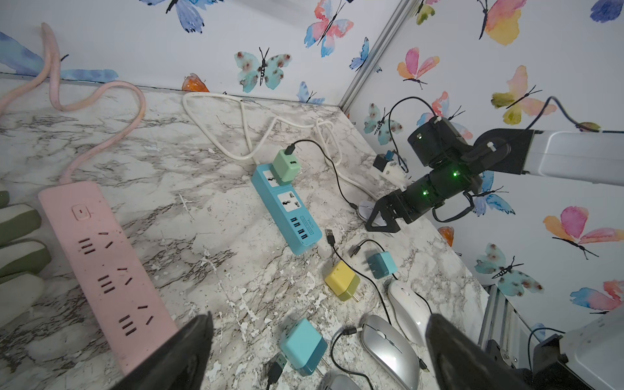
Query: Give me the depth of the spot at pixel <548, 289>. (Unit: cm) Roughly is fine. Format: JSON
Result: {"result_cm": 57}
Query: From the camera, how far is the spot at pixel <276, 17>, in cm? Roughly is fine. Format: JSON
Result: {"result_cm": 46}
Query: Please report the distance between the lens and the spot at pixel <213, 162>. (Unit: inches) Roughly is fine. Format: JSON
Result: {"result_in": 15}
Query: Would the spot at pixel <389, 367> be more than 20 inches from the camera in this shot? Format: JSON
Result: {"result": false}
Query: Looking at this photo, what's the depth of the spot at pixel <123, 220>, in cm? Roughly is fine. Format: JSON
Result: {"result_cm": 26}
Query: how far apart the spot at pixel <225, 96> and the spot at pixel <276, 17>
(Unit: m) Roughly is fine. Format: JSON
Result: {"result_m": 0.19}
